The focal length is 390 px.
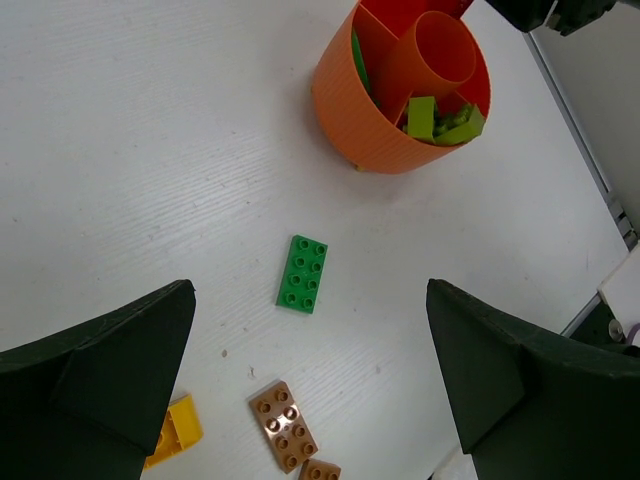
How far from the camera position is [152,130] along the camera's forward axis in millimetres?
314

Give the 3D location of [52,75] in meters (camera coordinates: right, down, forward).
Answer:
(-0.203, -0.128, 0.290)

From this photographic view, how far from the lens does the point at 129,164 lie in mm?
303

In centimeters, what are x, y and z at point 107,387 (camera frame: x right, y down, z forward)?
(-5.1, 3.4, 9.3)

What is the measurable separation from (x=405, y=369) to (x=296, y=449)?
0.128m

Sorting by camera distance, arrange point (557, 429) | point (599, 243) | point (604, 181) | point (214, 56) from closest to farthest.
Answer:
point (557, 429) < point (214, 56) < point (599, 243) < point (604, 181)

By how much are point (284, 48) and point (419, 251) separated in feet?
0.799

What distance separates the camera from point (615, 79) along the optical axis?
563mm

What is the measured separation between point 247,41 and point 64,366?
35.9 centimetres

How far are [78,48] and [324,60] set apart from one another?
0.194 meters

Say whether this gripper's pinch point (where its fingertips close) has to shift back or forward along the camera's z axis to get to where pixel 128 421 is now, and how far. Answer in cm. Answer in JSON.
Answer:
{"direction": "back", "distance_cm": 4.8}

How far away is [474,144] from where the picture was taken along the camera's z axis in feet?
1.547

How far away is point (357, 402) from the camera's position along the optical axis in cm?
35.0

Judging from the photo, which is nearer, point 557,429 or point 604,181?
point 557,429

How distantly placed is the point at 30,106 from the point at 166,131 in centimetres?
9.3

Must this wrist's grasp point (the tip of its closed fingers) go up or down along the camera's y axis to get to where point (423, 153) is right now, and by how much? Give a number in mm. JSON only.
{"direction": "up", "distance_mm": 92}

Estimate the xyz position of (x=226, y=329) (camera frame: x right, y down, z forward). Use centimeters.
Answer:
(-7.7, 6.7, 31.3)

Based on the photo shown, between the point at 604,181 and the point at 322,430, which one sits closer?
the point at 322,430

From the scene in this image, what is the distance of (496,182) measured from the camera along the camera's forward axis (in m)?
0.477

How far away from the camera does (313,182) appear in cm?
36.9

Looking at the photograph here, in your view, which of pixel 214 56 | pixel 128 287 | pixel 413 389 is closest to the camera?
pixel 128 287

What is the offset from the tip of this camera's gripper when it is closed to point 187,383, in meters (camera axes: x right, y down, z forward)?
(-0.096, 0.088, 0.145)

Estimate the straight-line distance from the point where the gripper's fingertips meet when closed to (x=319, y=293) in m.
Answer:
0.205

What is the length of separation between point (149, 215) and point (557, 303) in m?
0.477

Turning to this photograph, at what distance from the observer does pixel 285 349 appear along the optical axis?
1.084 ft

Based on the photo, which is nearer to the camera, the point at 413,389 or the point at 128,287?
the point at 128,287

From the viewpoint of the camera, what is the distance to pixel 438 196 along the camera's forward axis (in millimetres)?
433
